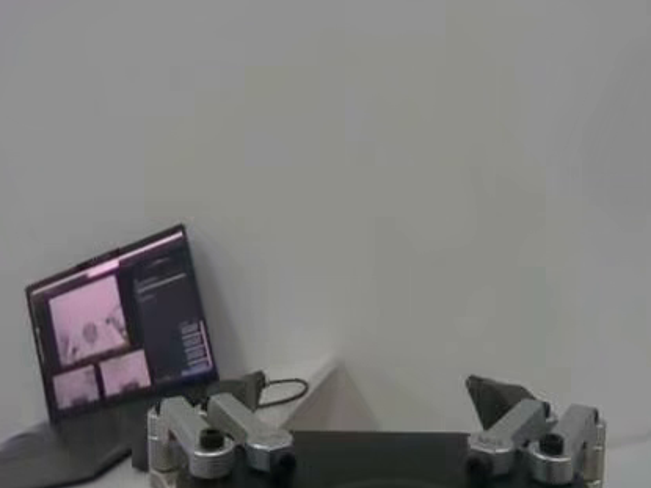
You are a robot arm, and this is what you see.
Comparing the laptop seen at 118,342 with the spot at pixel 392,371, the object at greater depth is the laptop seen at 118,342.
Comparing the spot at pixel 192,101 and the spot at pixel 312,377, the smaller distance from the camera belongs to the spot at pixel 312,377.
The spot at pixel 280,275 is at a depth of 810 millimetres.
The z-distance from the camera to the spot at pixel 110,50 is 922 millimetres.
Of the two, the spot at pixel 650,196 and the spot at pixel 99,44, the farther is the spot at pixel 99,44.
